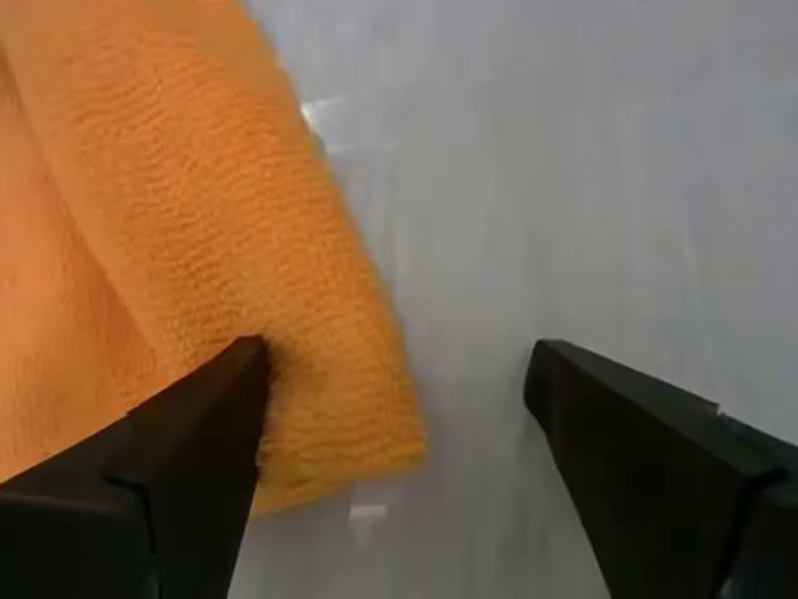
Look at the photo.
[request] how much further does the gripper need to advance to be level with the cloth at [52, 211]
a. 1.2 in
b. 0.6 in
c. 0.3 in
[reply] a
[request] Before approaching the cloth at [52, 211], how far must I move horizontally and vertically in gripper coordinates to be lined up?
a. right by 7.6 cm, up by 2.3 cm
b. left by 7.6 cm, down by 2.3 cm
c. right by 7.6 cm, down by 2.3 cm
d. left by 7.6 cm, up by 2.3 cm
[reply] d
